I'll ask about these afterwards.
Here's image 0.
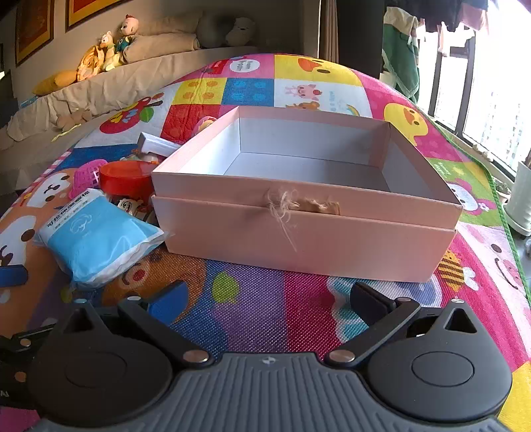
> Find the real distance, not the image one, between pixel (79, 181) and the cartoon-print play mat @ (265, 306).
About 0.283 m.
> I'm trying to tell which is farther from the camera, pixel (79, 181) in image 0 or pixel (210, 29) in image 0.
Pixel (210, 29) in image 0 is the farther one.
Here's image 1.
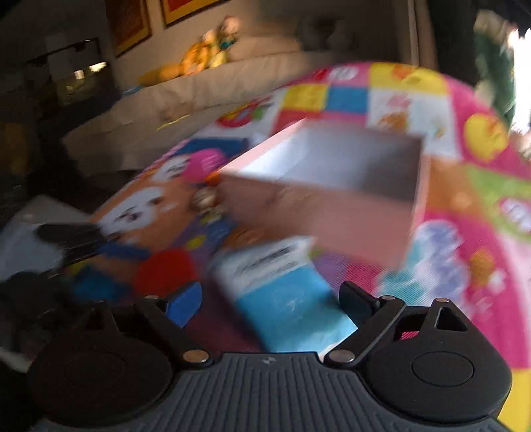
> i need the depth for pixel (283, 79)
It's roughly 1.181 m from the lens.
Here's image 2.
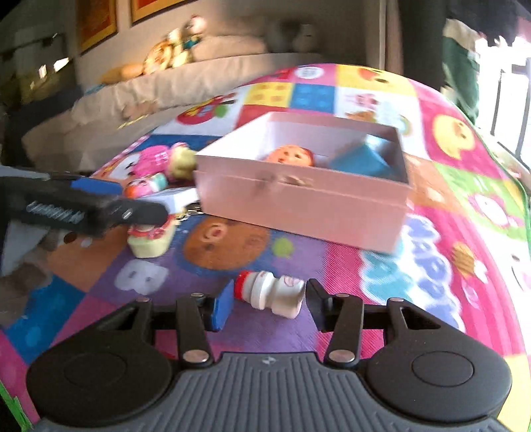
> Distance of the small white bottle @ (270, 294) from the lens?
It's about 0.133 m away.
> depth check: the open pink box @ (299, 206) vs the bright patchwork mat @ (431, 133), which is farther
The bright patchwork mat, it's more distant.
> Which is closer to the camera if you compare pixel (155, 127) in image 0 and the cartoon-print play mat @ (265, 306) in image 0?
The cartoon-print play mat @ (265, 306) in image 0, by the look of it.
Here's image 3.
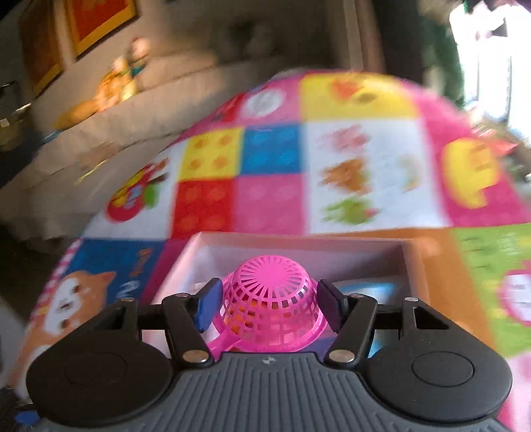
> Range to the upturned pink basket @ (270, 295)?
About 0.120 m from the camera.
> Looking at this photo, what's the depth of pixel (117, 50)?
The depth is 1.056 m.
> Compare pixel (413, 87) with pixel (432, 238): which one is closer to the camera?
It looks like pixel (432, 238) is nearer.
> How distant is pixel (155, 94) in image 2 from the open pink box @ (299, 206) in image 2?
Approximately 1.639 m.
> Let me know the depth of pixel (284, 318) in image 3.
0.118 m or so.
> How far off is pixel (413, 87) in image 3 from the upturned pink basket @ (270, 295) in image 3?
~0.513 m
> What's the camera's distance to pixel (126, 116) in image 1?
1.922 m, roughly.
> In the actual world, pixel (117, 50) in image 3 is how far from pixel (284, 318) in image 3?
Roughly 1.776 m.
